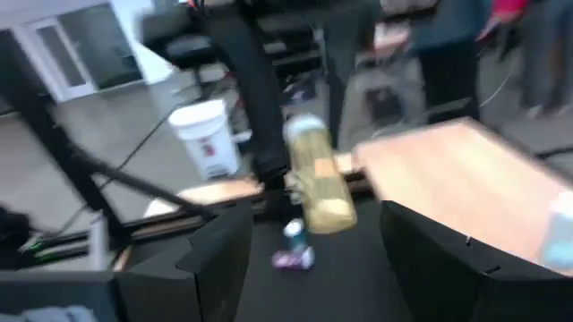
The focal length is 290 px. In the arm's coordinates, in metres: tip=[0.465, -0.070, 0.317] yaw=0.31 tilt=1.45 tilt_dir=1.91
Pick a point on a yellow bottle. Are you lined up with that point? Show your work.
Yellow bottle: pixel (315, 179)
Going straight down, the gripper lands: below the picture
Gap right in the picture ≈ 0.002 m
Gap up in the picture ≈ 0.057 m
Picture right, in the arm's axes = (cos(yaw), sin(yaw)) = (cos(0.31), sin(0.31)) = (0.952, 0.305)
Picture up, in the arm's axes = (-sin(yaw), cos(yaw)) = (-0.305, 0.952)
Move = gap right × picture right + gap up × picture up = 0.002 × (0.952, 0.305) + 0.057 × (-0.305, 0.952) = (-0.015, 0.055) m
Target = tip + move = (0.465, -0.070) + (-0.015, 0.055) = (0.450, -0.015) m
Distance to move = √((-0.015)² + 0.055²) = 0.057 m
Lined up (within 0.02 m)? 0.057 ≥ 0.02, so no
